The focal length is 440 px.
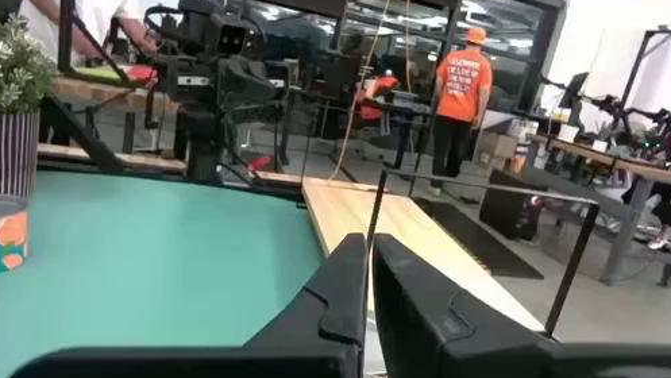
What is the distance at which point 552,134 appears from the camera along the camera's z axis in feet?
11.629

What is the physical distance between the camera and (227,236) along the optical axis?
22.56 inches

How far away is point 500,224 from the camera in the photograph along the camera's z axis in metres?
3.770

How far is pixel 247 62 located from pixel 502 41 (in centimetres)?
488.3

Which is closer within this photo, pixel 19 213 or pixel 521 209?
pixel 19 213

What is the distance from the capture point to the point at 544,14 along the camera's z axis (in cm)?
472.6

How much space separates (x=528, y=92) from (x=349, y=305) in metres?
5.403

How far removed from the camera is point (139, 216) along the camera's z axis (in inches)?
22.67

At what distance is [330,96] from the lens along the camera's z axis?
14.270 ft

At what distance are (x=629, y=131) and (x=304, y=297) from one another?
154.15 inches

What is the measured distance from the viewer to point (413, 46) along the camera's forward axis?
4.548 metres

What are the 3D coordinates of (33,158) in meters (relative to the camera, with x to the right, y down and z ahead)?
(-0.402, -0.040, 0.575)

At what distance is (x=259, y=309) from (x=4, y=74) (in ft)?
1.360

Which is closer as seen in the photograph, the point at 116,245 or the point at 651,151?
the point at 116,245

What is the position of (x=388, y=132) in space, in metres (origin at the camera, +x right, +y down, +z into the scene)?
(0.564, -0.599, 4.663)

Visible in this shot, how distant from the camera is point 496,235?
3.625 metres

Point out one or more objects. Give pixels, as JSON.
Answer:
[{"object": "shelf", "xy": [420, 246]}]

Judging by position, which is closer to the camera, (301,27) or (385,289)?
(385,289)
